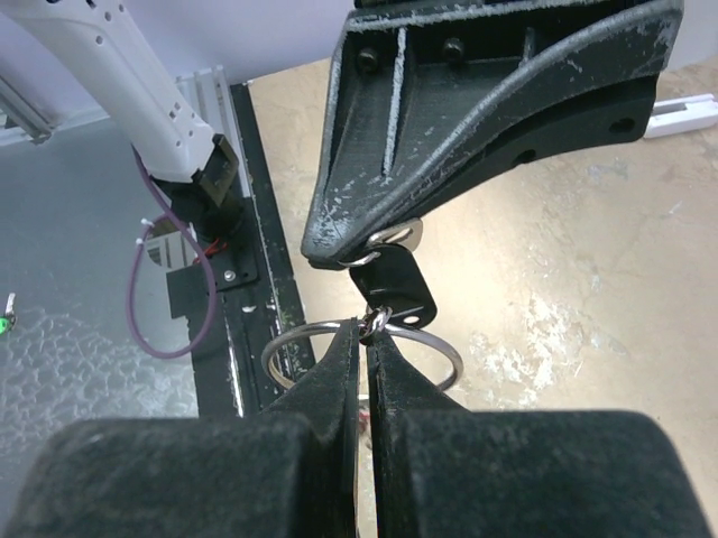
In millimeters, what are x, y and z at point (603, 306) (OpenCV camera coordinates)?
(276, 37, 510)

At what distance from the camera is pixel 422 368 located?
19.67 inches

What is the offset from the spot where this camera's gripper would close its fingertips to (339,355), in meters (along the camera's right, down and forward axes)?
(-0.005, 0.003, -0.045)

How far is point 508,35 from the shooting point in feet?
0.436

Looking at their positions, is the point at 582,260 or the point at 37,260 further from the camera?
the point at 37,260

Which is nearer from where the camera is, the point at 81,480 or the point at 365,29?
the point at 81,480

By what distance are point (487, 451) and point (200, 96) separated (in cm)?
77.7

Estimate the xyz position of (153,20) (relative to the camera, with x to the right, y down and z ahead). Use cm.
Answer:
(-30.5, -36.3, 62.1)

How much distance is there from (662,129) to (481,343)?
39.1cm

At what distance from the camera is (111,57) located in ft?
1.068

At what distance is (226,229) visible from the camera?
558 millimetres

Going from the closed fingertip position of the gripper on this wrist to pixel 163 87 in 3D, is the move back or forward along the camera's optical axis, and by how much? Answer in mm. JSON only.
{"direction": "forward", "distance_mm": 229}

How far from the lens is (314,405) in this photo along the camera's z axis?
0.075m

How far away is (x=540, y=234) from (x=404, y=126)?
460 mm

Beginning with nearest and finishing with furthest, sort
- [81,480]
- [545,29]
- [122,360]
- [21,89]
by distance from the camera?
[81,480]
[545,29]
[122,360]
[21,89]

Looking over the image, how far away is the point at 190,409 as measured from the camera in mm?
34

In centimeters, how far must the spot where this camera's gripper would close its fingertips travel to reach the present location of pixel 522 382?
39.0

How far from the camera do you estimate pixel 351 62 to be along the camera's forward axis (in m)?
0.152

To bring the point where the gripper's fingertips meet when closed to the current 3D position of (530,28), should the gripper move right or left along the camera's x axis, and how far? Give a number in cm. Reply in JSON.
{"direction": "right", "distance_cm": 5.0}

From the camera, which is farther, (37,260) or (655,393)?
(37,260)

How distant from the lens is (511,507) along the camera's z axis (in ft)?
0.098

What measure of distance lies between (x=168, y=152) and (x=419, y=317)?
1.143 feet

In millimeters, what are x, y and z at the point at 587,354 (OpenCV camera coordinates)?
(247, 90, 490)

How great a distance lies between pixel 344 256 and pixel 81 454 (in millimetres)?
110

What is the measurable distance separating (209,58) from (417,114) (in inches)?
26.93

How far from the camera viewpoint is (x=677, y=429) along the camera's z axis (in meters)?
0.451

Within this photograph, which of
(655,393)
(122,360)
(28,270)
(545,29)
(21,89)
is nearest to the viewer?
(545,29)
